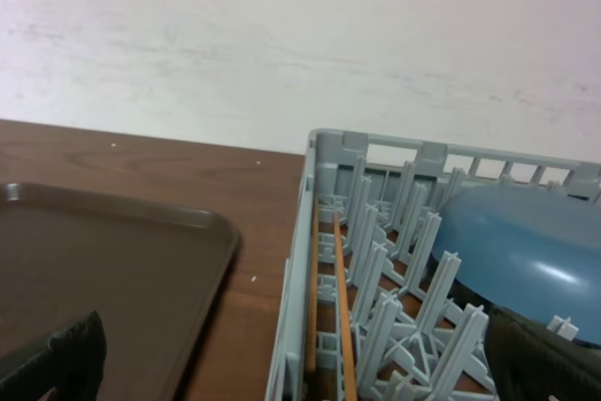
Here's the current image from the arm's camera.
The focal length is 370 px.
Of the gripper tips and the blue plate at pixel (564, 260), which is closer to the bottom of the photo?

the gripper tips

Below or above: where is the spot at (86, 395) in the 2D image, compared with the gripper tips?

below

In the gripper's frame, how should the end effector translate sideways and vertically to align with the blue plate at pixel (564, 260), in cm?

18.1 to the right, then 6.7 down

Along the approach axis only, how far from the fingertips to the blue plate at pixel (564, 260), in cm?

14.2

